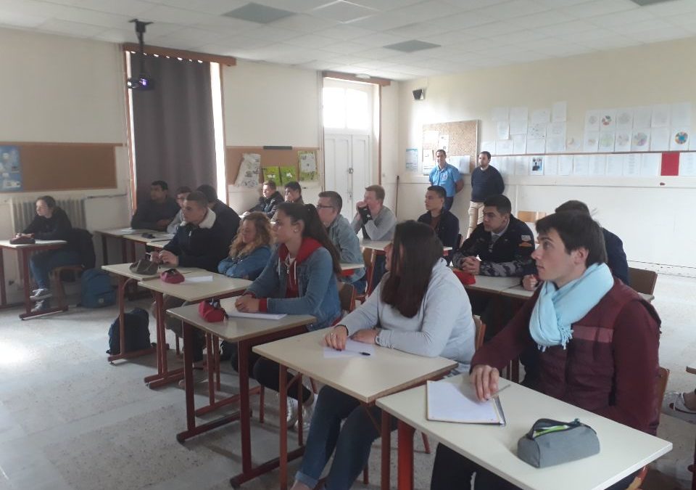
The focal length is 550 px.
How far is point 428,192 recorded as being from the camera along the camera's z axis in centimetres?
488

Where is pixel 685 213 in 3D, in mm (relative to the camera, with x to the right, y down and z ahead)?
(4237, -400, 6883)

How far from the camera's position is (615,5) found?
5324 millimetres

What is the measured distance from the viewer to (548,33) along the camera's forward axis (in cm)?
636

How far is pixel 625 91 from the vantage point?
23.8 ft

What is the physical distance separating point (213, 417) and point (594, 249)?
2.31 meters

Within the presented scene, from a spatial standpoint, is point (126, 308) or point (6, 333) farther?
point (126, 308)

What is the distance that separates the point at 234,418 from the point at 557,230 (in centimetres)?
212

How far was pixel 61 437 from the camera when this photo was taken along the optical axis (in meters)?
2.96

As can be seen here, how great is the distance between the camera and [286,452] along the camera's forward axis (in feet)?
7.73

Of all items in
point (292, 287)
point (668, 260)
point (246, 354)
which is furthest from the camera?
point (668, 260)

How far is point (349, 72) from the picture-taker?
8805 millimetres

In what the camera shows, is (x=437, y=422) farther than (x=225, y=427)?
No

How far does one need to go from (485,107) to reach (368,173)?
2.29 meters

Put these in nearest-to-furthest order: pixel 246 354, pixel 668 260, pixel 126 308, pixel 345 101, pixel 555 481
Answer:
pixel 555 481
pixel 246 354
pixel 126 308
pixel 668 260
pixel 345 101

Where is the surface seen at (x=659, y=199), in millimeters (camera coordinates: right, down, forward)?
(4027, -581, 7090)

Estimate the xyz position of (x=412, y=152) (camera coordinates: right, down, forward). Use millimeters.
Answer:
(1180, -1674, 9969)

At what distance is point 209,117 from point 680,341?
5.97 metres

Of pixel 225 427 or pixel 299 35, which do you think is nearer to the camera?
pixel 225 427

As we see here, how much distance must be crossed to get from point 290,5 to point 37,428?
13.3 ft

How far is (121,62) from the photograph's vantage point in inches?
257

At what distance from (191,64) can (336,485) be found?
6329 millimetres

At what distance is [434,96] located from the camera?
9.43 m
